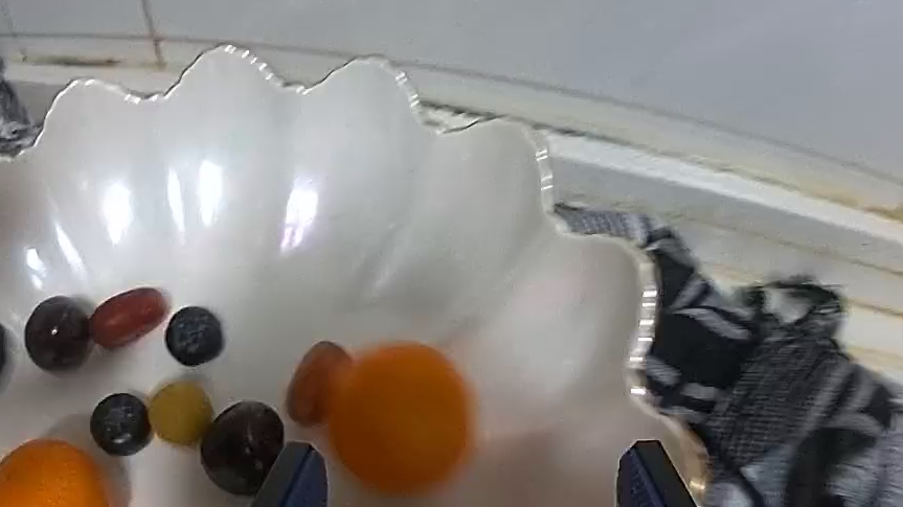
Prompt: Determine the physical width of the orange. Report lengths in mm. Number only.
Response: 47

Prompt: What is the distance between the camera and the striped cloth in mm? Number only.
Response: 191

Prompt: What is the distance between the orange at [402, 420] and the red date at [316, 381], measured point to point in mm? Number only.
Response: 38

